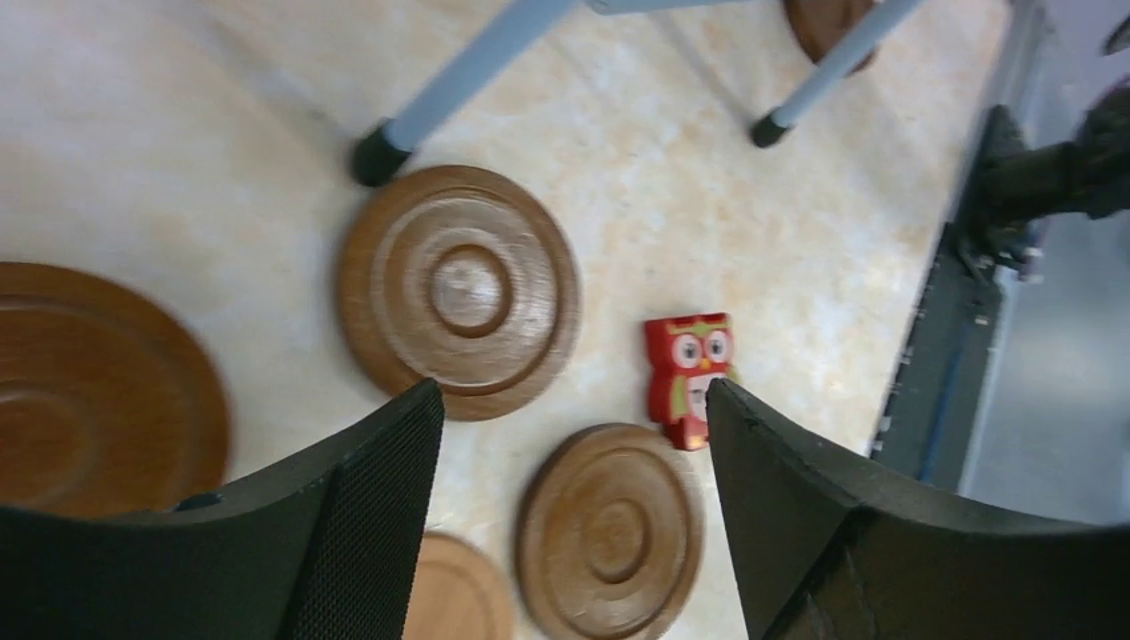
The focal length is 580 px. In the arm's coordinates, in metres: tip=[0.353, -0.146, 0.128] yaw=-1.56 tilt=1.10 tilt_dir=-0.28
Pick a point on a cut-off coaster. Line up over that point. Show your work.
Cut-off coaster: pixel (93, 387)
Going straight down, the gripper lands at: (444, 398)
Gap right in the image ≈ -0.115 m
Gap up in the image ≈ 0.001 m
Image right, in the arm's axes = (cos(yaw), sin(yaw)) = (cos(-1.56), sin(-1.56)) = (0.011, -1.000)
Image up, in the arm's axes = (-sin(yaw), cos(yaw)) = (1.000, 0.011)
Move = gap right · image right + gap up · image up = -0.115 · (0.011, -1.000) + 0.001 · (1.000, 0.011) = (0.000, 0.115) m
Goal = tip + move = (0.353, -0.146) + (0.000, 0.115) = (0.353, -0.031) m
Distance to move = √(0.000² + 0.115²) = 0.115 m
Lined up already (within 0.02 m)? 0.115 ≥ 0.02, so no
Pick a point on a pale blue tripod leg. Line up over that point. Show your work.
Pale blue tripod leg: pixel (468, 74)
Going straight down, the gripper lands at: (444, 398)
Gap right in the image ≈ -0.019 m (as if seen from straight overhead; perspective puts the point's pixel right of the landing spot)
Gap up in the image ≈ 0.104 m
Image right, in the arm's axes = (cos(yaw), sin(yaw)) = (cos(-1.56), sin(-1.56)) = (0.011, -1.000)
Image up, in the arm's axes = (-sin(yaw), cos(yaw)) = (1.000, 0.011)
Move = gap right · image right + gap up · image up = -0.019 · (0.011, -1.000) + 0.104 · (1.000, 0.011) = (0.104, 0.020) m
Goal = tip + move = (0.353, -0.146) + (0.104, 0.020) = (0.457, -0.126) m
Distance to move = √(0.104² + 0.020²) = 0.106 m
Lined up already (within 0.02 m)? 0.106 ≥ 0.02, so no
